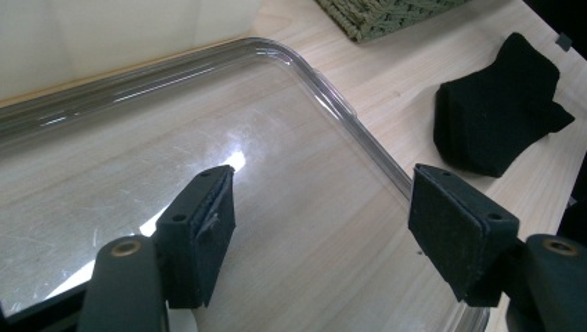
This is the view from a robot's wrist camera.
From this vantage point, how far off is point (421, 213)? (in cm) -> Roughly 9.4 cm from the viewpoint.
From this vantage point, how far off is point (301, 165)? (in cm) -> Roughly 16.0 cm from the viewpoint.
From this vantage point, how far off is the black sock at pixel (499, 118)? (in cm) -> Roughly 25.0 cm from the viewpoint.
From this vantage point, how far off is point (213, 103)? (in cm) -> Roughly 15.7 cm from the viewpoint.
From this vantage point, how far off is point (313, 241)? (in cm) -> Roughly 14.3 cm from the viewpoint.
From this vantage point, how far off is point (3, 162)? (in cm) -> Roughly 11.1 cm from the viewpoint.
